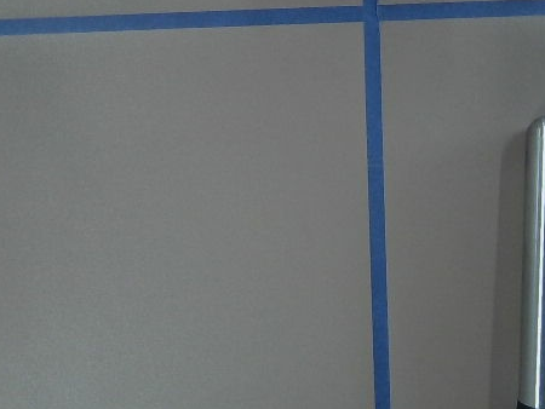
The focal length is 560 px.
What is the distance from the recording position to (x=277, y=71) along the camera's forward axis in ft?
1.140

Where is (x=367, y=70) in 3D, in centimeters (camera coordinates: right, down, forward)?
(5.8, -8.2, 34.2)

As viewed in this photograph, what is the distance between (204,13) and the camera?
1.146 ft

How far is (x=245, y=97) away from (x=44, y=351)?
206mm

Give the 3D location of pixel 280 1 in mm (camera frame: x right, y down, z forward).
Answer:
(5, -124, 345)

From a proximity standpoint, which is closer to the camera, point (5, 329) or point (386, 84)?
point (386, 84)

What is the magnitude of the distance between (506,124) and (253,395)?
233mm

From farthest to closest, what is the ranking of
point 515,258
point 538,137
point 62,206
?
point 62,206 → point 515,258 → point 538,137

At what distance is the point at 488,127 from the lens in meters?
0.337

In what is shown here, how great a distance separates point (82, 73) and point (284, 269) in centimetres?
17.4

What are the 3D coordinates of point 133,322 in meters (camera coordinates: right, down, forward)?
(-0.087, 0.075, 0.365)

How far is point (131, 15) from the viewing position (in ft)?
1.160

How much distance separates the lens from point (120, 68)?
35.6 cm

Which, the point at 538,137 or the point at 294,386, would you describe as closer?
the point at 538,137

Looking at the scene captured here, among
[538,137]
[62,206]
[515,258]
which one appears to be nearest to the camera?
[538,137]

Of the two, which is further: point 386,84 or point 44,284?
point 44,284

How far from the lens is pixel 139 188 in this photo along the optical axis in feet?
1.180

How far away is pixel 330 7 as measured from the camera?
342 millimetres

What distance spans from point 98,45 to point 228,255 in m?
0.152

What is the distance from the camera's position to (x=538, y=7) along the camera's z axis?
33.0 cm

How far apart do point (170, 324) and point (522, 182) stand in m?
0.238

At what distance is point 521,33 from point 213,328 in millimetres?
264

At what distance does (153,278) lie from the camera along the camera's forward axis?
1.189 ft
